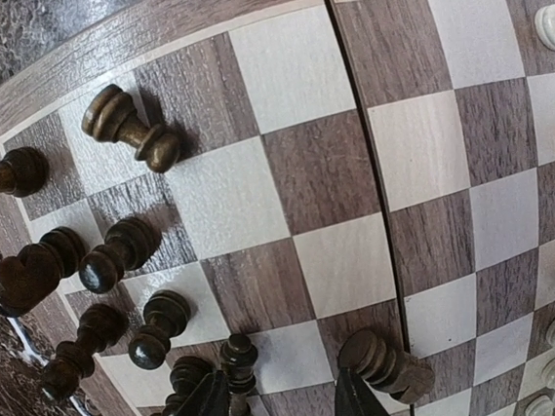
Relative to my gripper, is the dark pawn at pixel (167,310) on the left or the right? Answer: left
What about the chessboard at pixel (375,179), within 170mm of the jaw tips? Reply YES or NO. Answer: YES
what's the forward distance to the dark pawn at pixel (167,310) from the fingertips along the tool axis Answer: about 13mm
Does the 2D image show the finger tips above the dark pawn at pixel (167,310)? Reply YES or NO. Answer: NO
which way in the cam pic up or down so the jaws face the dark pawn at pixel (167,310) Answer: up
